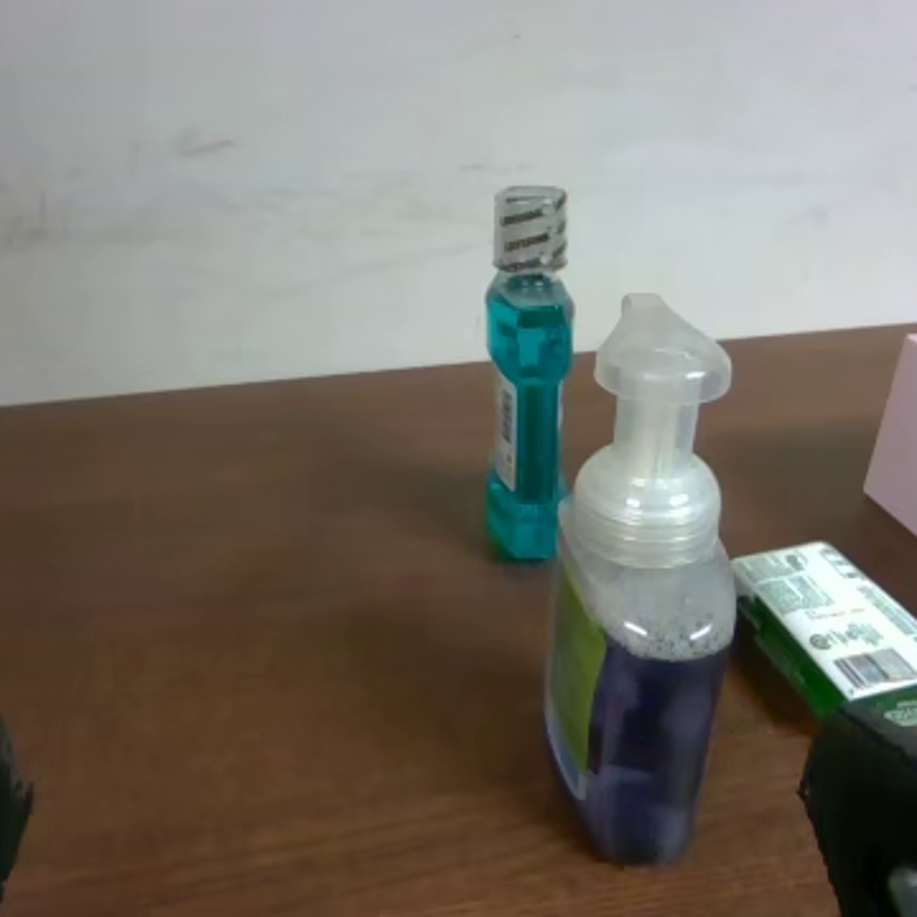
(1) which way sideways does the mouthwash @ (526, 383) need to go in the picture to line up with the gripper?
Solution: left
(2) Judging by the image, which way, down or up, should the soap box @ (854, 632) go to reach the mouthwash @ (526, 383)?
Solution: up
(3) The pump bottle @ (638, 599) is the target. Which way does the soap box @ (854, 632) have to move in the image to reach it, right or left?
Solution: left
